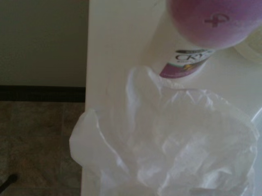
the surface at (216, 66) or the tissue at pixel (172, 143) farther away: The surface at (216, 66).
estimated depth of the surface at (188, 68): 0.15 m.
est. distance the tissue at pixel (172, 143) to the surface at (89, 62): 0.09 m.
